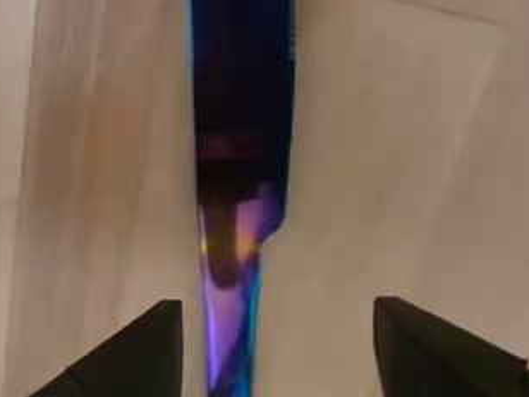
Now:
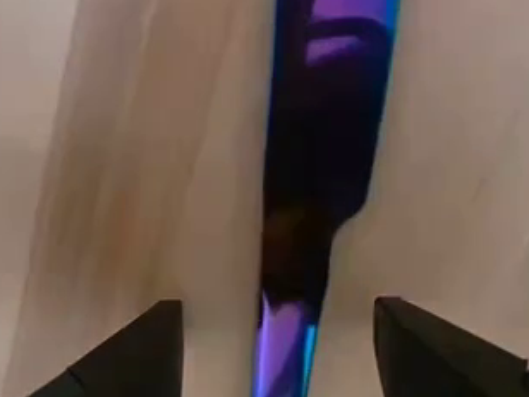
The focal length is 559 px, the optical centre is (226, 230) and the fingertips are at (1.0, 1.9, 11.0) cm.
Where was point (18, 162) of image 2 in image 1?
out of view
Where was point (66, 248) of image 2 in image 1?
[41, 274]
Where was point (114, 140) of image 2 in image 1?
[71, 186]
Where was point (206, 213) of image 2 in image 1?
[155, 238]
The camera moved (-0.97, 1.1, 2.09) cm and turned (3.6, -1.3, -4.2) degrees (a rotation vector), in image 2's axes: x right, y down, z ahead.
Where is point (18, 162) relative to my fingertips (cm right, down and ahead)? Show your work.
Match in image 1: out of view, so can't triangulate
Depth ≈ 9.5 cm
Right of the camera = (x - centre x) * depth / focal length = (18 - 226) * 9.5 / 559 = -3.5 cm
Down from the camera = (y - centre y) * depth / focal length = (162 - 230) * 9.5 / 559 = -1.2 cm
Offset = (right, down, depth) - fingertips = (-3.5, -1.2, 9.5) - (1.0, 1.9, 11.0) = (-4.5, -3.1, -1.5) cm
Between the fingers? no
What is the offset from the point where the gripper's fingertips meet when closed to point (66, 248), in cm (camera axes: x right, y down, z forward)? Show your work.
Match in image 1: (41, 274)
Lens distortion: small
Without the rotation = (41, 274) rotated by (-3.6, 1.3, 4.2) degrees = (50, 296)
Parallax in y = 296 - 248 = 48 px
Pixels from centre = 296 - 230 = 66 px
Depth = (focal length * move down - pixels from centre * move ahead) / parallax = (559 * 1.1 - 66 * 2.09) / 48 = (614.9 - 137.94) / 48 = 476.96 / 48 = 9.9 cm
Right of the camera = (x - centre x) * depth / focal length = (66 - 226) * 9.9 / 559 = -2.8 cm
Down from the camera = (y - centre y) * depth / focal length = (248 - 230) * 9.9 / 559 = 0.3 cm
Offset = (right, down, depth) - fingertips = (-2.8, 0.3, 9.9) - (1.0, 1.9, 11.0) = (-3.8, -1.6, -1.1) cm
Between the fingers? no
